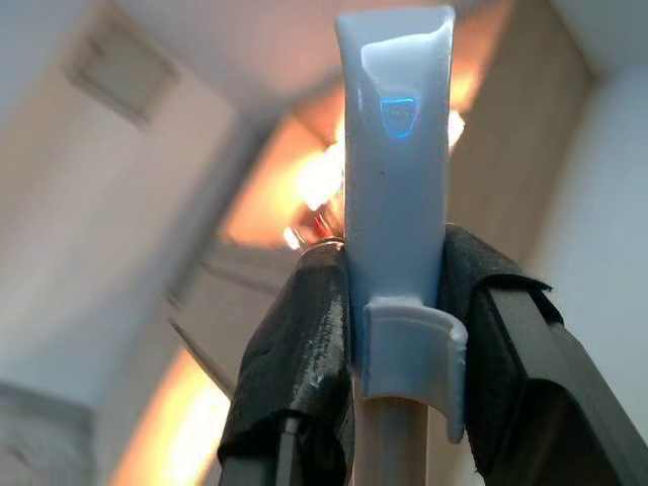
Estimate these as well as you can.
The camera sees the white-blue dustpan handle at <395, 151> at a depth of 8.0 cm.
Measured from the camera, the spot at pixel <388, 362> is 7.7 cm away.
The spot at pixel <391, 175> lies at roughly 8.0 cm from the camera.
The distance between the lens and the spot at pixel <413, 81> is 8.1 cm.
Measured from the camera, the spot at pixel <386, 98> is 8.2 cm away.
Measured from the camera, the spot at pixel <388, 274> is 8.1 cm away.
